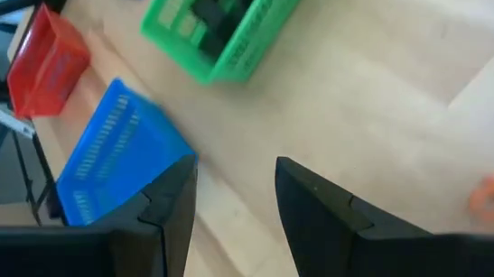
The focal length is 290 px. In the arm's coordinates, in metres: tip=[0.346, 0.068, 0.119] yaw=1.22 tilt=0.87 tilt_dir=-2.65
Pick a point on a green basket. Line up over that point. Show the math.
Green basket: pixel (172, 27)
Where the gripper would land: (345, 167)
Offset right in the image ~ -0.143 m
Offset up in the image ~ 0.136 m
Image right, in the arm's axes = (cos(yaw), sin(yaw)) = (cos(1.22), sin(1.22)) = (0.344, 0.939)
Image up, in the arm's axes = (-sin(yaw), cos(yaw)) = (-0.939, 0.344)
Move = offset right * image right + offset up * image up = -0.143 * (0.344, 0.939) + 0.136 * (-0.939, 0.344) = (-0.177, -0.087) m
Target = tip + move = (0.346, 0.068) + (-0.177, -0.087) = (0.169, -0.019) m
Distance to move = sqrt((-0.177)**2 + (-0.087)**2) = 0.197 m
Lined up already (within 0.02 m)? 0.197 >= 0.02, so no
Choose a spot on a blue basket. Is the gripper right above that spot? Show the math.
Blue basket: pixel (132, 144)
Where the gripper would land: (345, 167)
Offset right in the image ~ -0.229 m
Offset up in the image ~ 0.025 m
Image right, in the arm's axes = (cos(yaw), sin(yaw)) = (cos(1.22), sin(1.22)) = (0.344, 0.939)
Image up, in the arm's axes = (-sin(yaw), cos(yaw)) = (-0.939, 0.344)
Move = offset right * image right + offset up * image up = -0.229 * (0.344, 0.939) + 0.025 * (-0.939, 0.344) = (-0.102, -0.206) m
Target = tip + move = (0.346, 0.068) + (-0.102, -0.206) = (0.244, -0.138) m
Distance to move = sqrt((-0.102)**2 + (-0.206)**2) = 0.230 m
Lined up (within 0.02 m)? 0.230 >= 0.02, so no
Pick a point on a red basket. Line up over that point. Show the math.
Red basket: pixel (51, 60)
Where the gripper would land: (345, 167)
Offset right in the image ~ -0.349 m
Offset up in the image ~ 0.143 m
Image right, in the arm's axes = (cos(yaw), sin(yaw)) = (cos(1.22), sin(1.22)) = (0.344, 0.939)
Image up, in the arm's axes = (-sin(yaw), cos(yaw)) = (-0.939, 0.344)
Move = offset right * image right + offset up * image up = -0.349 * (0.344, 0.939) + 0.143 * (-0.939, 0.344) = (-0.254, -0.279) m
Target = tip + move = (0.346, 0.068) + (-0.254, -0.279) = (0.092, -0.211) m
Distance to move = sqrt((-0.254)**2 + (-0.279)**2) = 0.377 m
Lined up already (within 0.02 m)? 0.377 >= 0.02, so no
